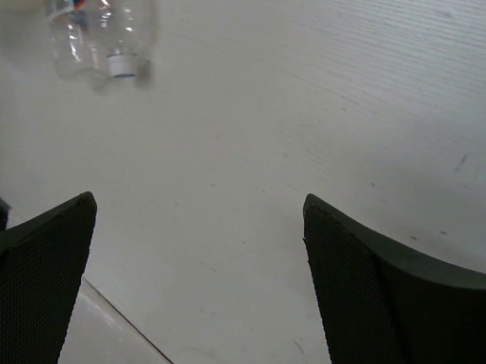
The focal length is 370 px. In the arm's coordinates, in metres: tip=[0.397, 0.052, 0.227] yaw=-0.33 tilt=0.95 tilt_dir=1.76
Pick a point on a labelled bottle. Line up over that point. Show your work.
Labelled bottle: at (79, 58)
Spot straight below the gripper: (345, 159)
Gap right in the picture ≈ -0.288 m
Gap up in the picture ≈ 0.102 m
Picture right, in the arm's axes = (cos(yaw), sin(yaw)) = (cos(-0.33), sin(-0.33)) = (0.946, -0.324)
Picture up, in the arm's axes = (-sin(yaw), cos(yaw)) = (0.324, 0.946)
Move = gap right × picture right + gap up × picture up = -0.288 × (0.946, -0.324) + 0.102 × (0.324, 0.946) = (-0.239, 0.190) m
Goal = tip + move = (0.397, 0.052) + (-0.239, 0.190) = (0.158, 0.242) m
Distance to move = √((-0.239)² + 0.190²) = 0.305 m
Lined up to begin with (within 0.02 m)? 0.305 ≥ 0.02, so no
